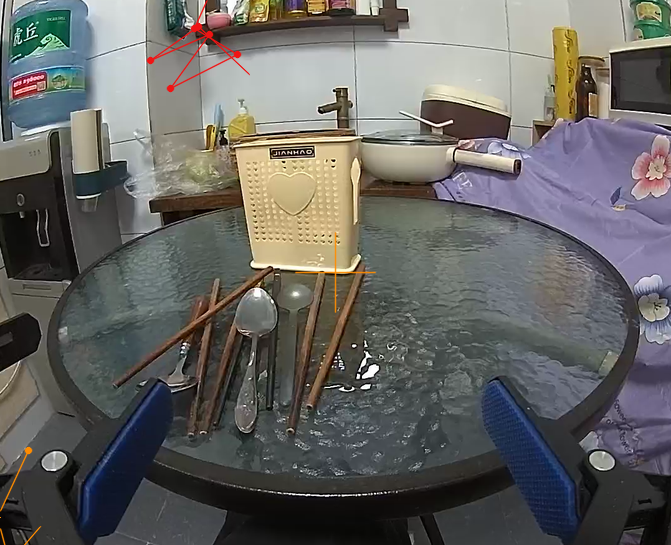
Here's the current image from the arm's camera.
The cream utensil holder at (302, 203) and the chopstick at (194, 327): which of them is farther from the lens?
cream utensil holder
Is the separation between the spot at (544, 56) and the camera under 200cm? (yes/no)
Yes.
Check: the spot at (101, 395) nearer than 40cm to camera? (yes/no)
Yes.
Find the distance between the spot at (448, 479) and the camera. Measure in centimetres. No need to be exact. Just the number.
18
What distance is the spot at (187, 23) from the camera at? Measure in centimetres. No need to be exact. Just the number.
97
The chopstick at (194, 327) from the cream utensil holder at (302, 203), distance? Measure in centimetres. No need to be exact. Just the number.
19
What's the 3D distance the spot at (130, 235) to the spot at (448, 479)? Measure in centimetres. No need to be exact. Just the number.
119
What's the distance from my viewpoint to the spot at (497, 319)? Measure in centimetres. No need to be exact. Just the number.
34
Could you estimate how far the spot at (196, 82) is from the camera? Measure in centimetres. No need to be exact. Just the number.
125
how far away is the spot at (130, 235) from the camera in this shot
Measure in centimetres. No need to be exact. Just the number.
110
